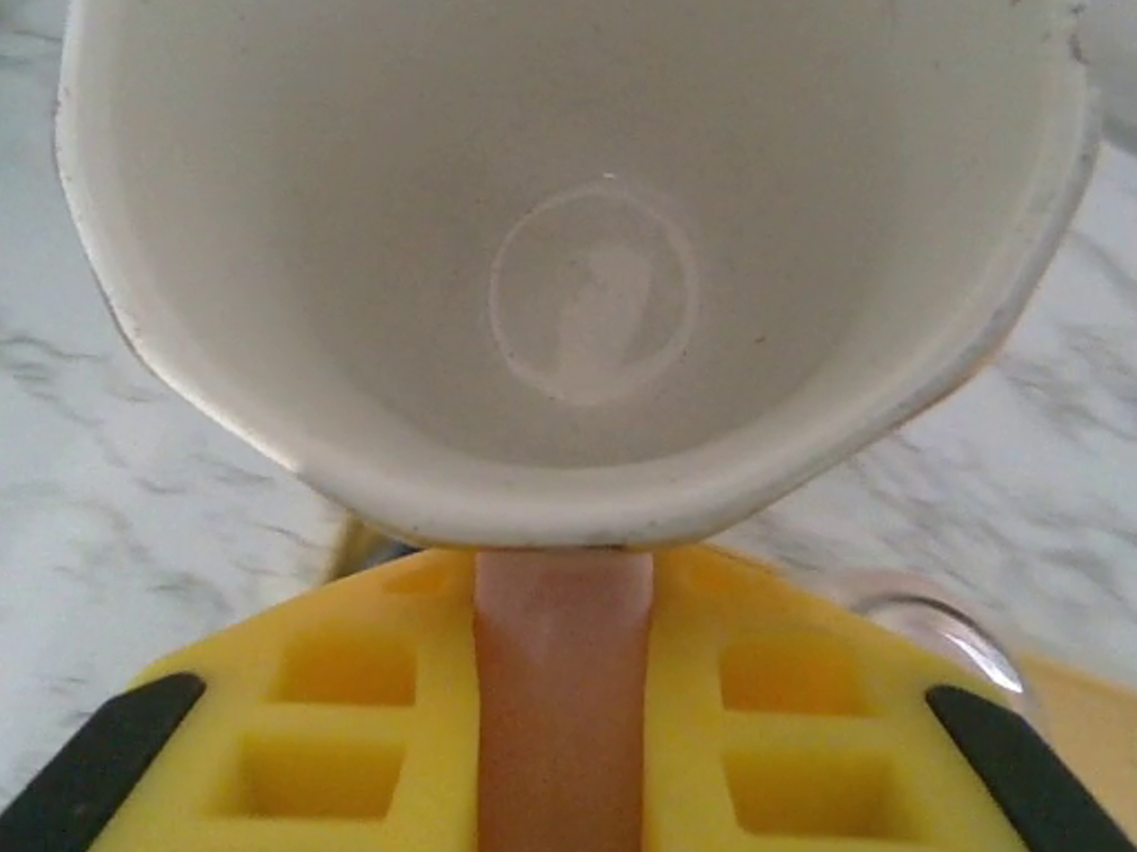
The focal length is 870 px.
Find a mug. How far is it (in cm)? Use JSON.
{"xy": [562, 160], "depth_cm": 13.1}
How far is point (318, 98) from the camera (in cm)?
9.6
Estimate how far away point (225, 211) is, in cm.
8.0
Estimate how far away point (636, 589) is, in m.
0.077
